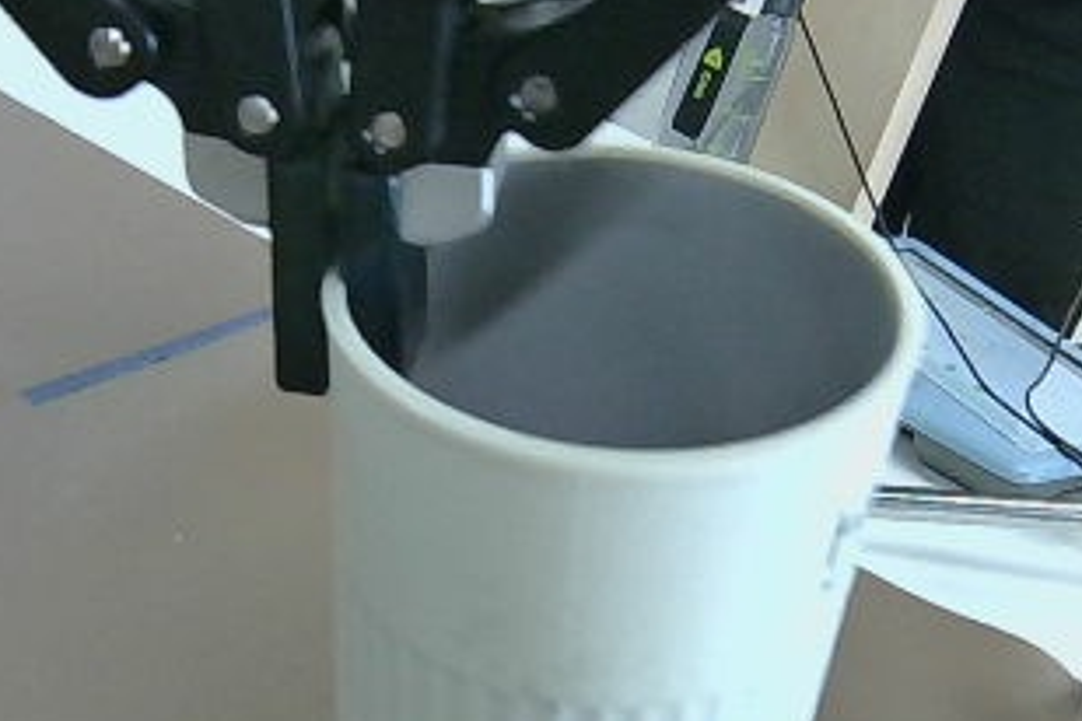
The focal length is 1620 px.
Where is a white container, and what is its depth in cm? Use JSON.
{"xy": [600, 505], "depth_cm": 13.7}
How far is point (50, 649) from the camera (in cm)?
47.5
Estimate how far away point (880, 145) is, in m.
1.220
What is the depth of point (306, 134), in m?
0.142
